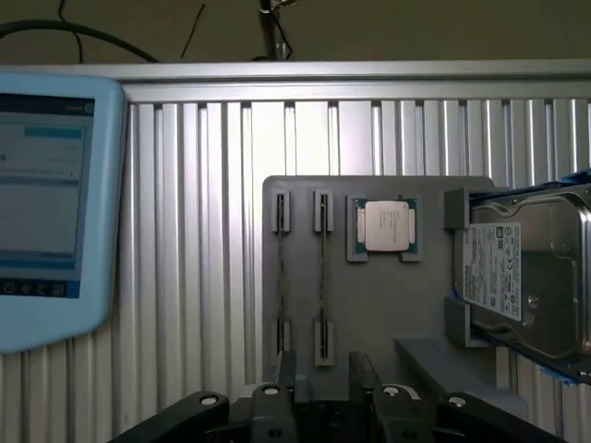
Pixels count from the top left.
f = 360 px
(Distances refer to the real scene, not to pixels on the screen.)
The distance of the spot at (311, 271) from the spot at (255, 150) is about 12.0 centimetres.
The distance from the camera to the spot at (311, 271) is 32.0 centimetres.
The straight-line distance between the spot at (115, 357) and the spot at (497, 333) is 31.5 centimetres.
distance from the spot at (458, 237) to the spot at (124, 218) is roughly 29.4 centimetres
The spot at (115, 357) has a depth from the camera of 32.6 centimetres.
Subtracting the depth of the spot at (497, 333) from that of the spot at (76, 217) gives 4.2 centimetres.
The distance between the lens and the spot at (458, 237) is 30.8 centimetres.
